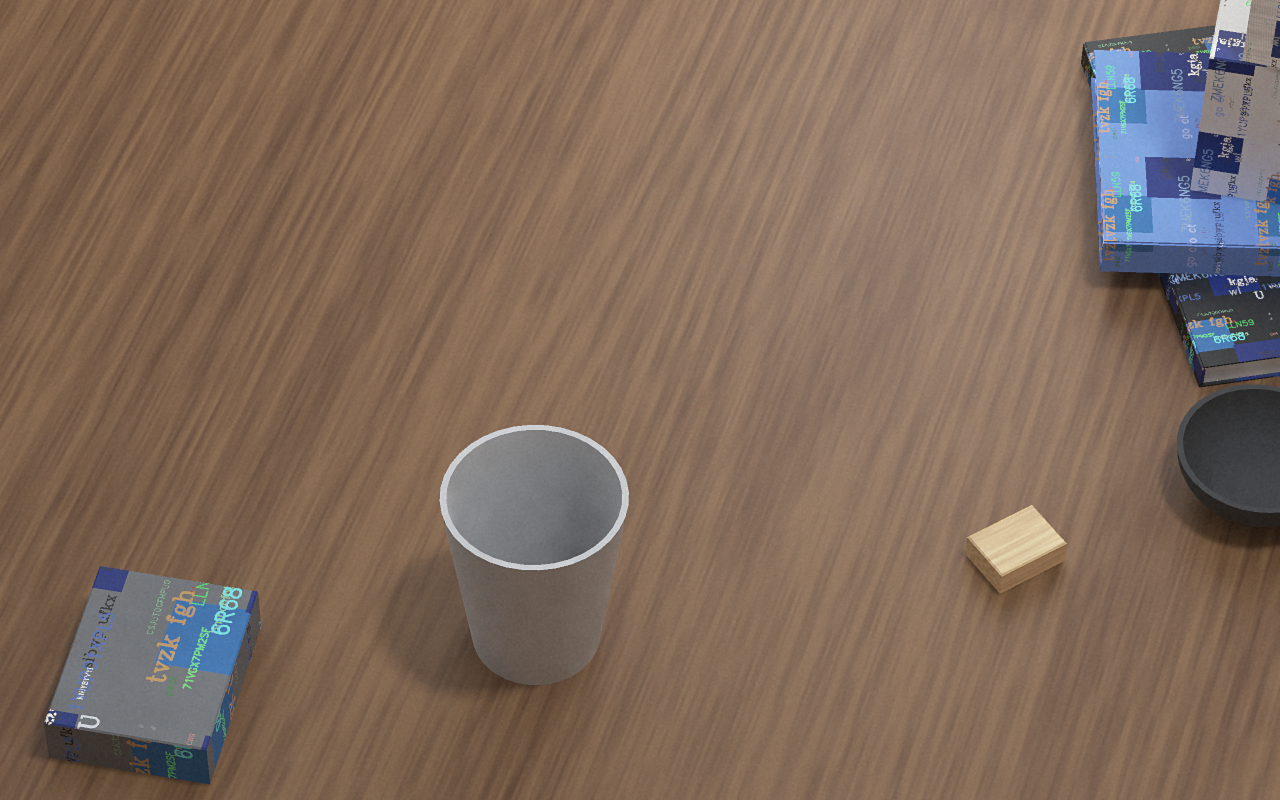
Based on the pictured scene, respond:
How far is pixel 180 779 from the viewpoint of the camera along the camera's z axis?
206.8 cm

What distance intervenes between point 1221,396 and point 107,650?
55.5cm

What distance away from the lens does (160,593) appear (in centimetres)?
210.5

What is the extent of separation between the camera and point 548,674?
210.0 cm

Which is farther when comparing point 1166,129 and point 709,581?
point 1166,129

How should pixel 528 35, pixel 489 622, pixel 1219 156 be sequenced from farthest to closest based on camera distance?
pixel 528 35 > pixel 1219 156 > pixel 489 622

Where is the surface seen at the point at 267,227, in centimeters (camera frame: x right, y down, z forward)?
(-19.1, -8.9, 229.9)

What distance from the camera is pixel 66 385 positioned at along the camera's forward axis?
2227 mm

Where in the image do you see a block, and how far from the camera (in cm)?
[1016,549], 214.4 cm

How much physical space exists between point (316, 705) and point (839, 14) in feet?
1.749

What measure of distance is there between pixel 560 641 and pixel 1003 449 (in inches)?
10.45

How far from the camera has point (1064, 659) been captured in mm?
2119

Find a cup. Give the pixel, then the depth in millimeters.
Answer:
(535, 522), 2115 millimeters

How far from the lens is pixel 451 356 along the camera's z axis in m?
2.242

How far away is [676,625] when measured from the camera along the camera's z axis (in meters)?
2.131

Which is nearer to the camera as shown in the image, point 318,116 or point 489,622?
point 489,622

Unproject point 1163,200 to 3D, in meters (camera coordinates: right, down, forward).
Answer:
(0.265, -0.101, 2.266)

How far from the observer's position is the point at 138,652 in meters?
2.082

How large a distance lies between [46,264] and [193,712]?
32.2 cm
